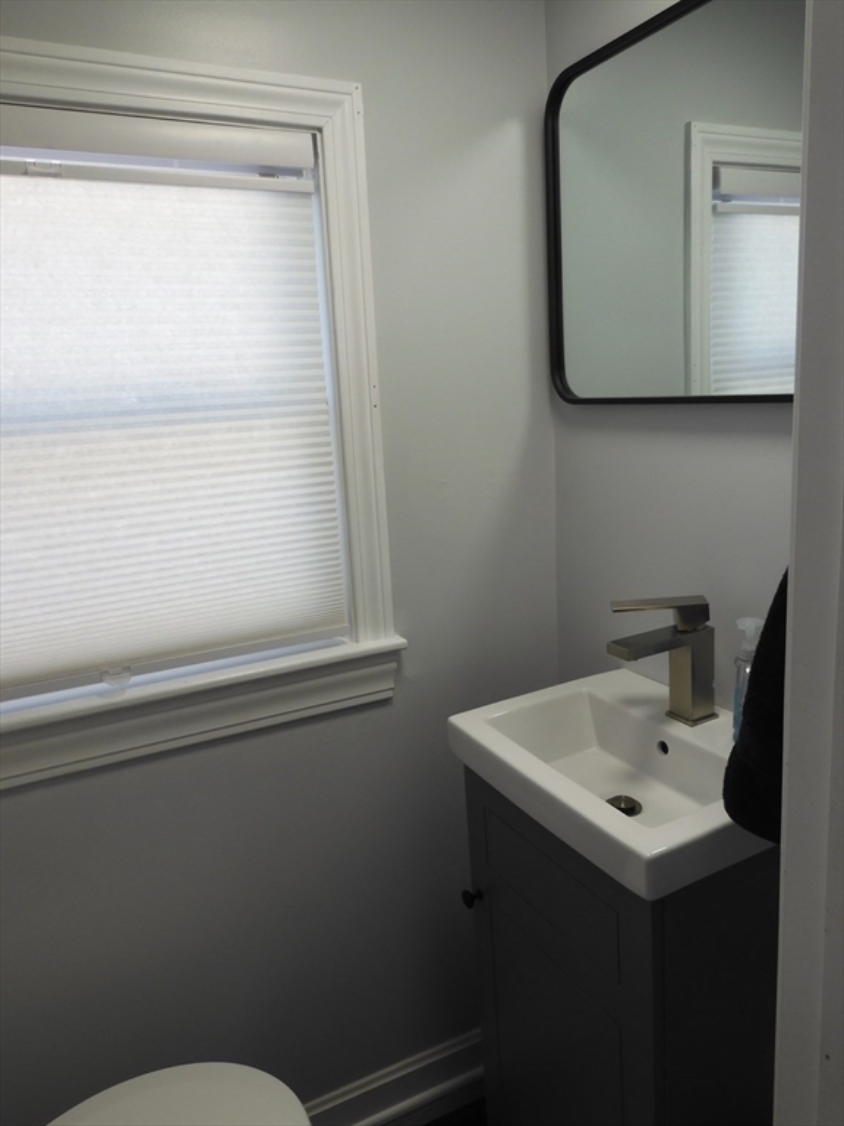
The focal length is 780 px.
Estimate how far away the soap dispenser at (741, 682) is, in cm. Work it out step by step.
Opposite edges: (743, 617), (736, 740)
Real span ≈ 15.0 cm
Span in the image = √((743 - 736)² + (740 - 617)²) = 123 px
Distance from the camera = focal length · real span / span in the image = 780 · 15.0 / 123 = 95.1 cm
